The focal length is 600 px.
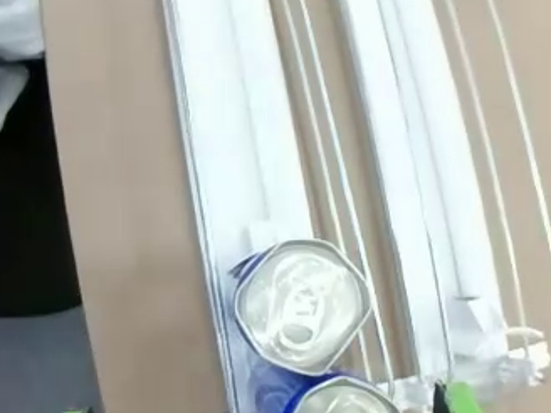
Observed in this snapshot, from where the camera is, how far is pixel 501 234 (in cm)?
39.2

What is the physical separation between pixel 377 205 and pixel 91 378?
99.3 centimetres

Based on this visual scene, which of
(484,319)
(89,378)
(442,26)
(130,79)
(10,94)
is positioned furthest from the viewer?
(89,378)

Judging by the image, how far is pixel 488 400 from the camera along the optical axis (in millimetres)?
373

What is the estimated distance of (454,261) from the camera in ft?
1.242

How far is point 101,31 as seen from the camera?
38.0cm

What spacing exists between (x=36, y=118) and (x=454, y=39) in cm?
62.2

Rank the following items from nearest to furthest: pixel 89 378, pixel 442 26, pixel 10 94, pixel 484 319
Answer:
pixel 484 319
pixel 442 26
pixel 10 94
pixel 89 378

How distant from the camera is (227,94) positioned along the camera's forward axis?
379 millimetres

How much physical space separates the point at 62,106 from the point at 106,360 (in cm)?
16.2

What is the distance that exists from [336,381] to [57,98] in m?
0.258

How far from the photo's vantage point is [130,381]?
34.7cm

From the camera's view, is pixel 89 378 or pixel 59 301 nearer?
pixel 59 301

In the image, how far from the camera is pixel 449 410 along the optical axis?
126 millimetres

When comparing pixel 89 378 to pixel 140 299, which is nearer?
pixel 140 299

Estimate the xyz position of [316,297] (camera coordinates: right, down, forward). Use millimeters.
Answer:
(16, 35, 229)

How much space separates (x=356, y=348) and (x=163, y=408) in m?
0.124

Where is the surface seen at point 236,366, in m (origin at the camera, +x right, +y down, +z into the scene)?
(-0.023, 0.096, 0.353)

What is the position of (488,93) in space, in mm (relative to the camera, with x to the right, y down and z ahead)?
(150, -81, 408)

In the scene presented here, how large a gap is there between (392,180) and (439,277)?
0.069 metres

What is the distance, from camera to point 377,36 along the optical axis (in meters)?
0.398

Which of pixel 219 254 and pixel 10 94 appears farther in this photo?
pixel 10 94

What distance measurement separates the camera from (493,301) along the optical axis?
14.85 inches
